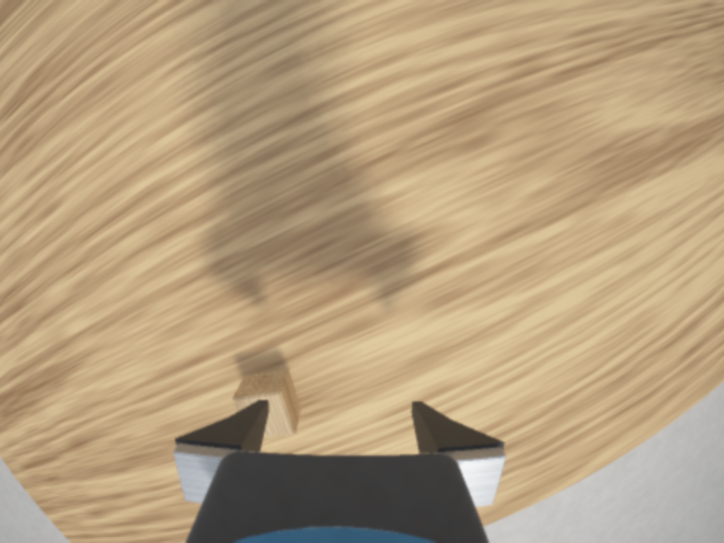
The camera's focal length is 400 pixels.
how much do we translate the arm in the plane at right angles to the fingers to target pixel (249, 109)
(in m)

Left 0.050 m and up 0.140 m.

how much do we translate the arm in the plane at right angles to the fingers to target pixel (297, 408)
(in m)

Left 0.026 m and down 0.033 m.

how much do we translate the arm in the plane at right angles to the fingers to target pixel (225, 118)
(in m)

Left 0.063 m and up 0.136 m.

how far forward along the approach axis is the block relative to the finger tips
(in m)

0.031 m.

How far in front of the tool tip does pixel (297, 408) sit along the gripper's pointing direction, ignoring sideways offset? (in m)

0.053 m.

Where does the block sit laterally compared with the fingertips? (in m)

Left 0.033 m.

How far away along the pointing direction is pixel (249, 109) from the gripper fingertips? (in m)

0.056 m.

